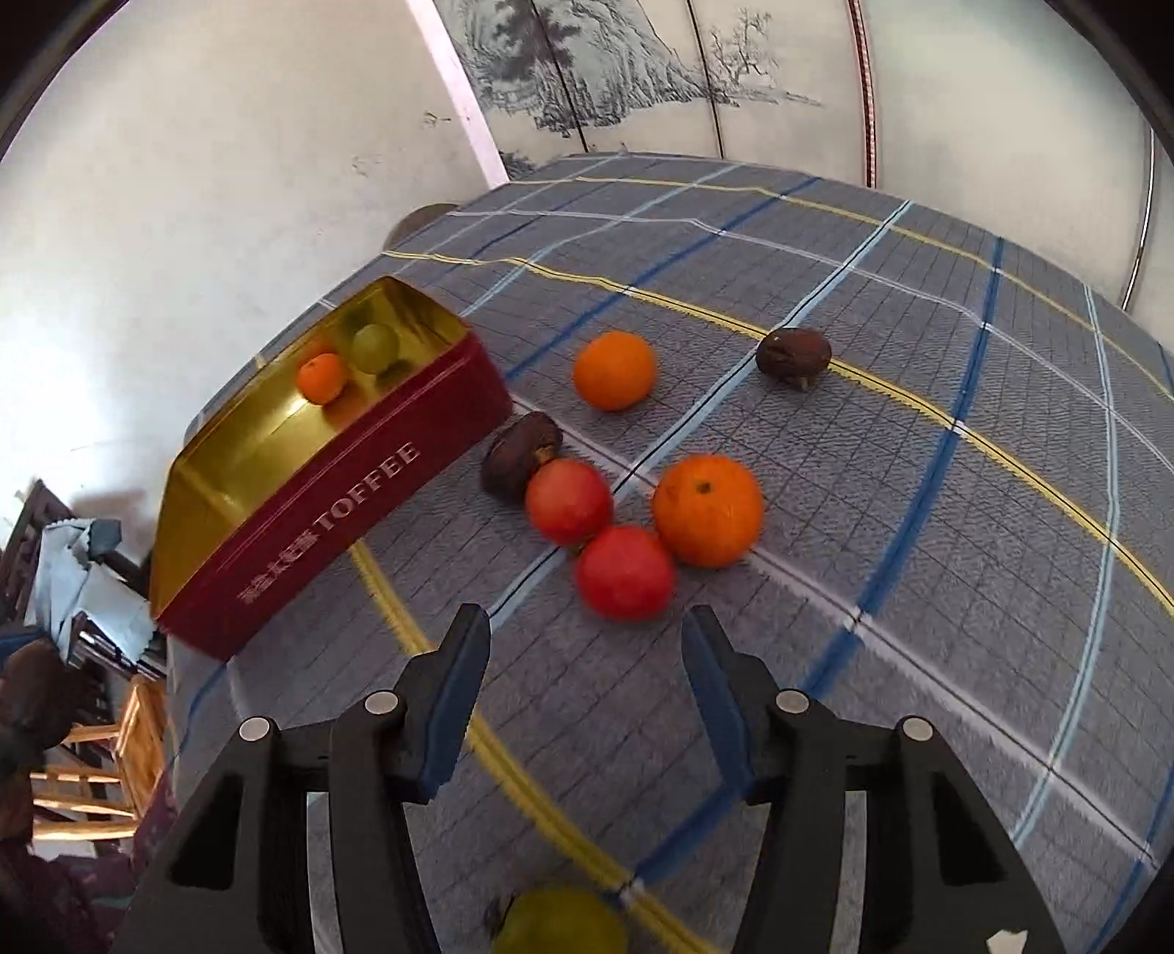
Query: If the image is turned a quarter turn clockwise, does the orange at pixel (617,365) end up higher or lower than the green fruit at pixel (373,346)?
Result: Lower
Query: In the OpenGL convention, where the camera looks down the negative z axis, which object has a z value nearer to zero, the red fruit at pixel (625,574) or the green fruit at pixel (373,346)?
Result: The red fruit
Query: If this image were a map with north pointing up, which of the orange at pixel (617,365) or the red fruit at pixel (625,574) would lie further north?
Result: The orange
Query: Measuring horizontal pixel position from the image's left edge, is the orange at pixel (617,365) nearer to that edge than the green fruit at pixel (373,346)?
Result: No
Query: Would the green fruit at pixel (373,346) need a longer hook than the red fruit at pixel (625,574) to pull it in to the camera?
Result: Yes
